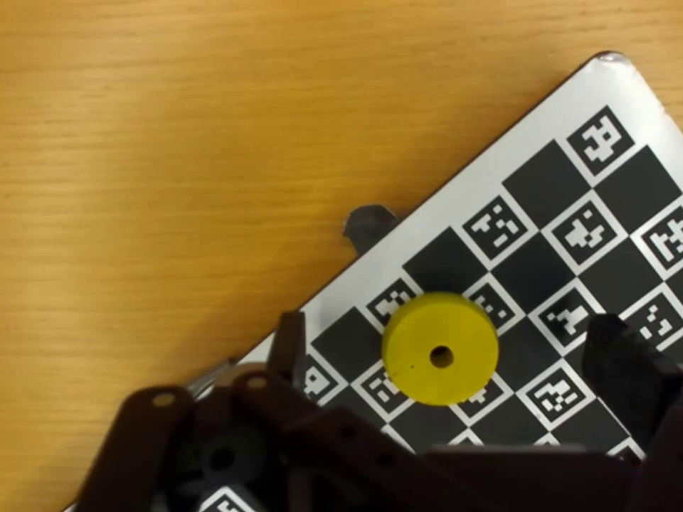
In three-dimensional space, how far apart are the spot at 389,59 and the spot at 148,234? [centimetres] 10.6 centimetres
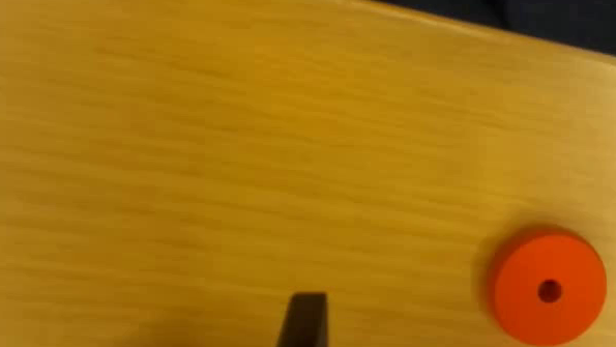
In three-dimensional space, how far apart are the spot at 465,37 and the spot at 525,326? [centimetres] 9.0 centimetres
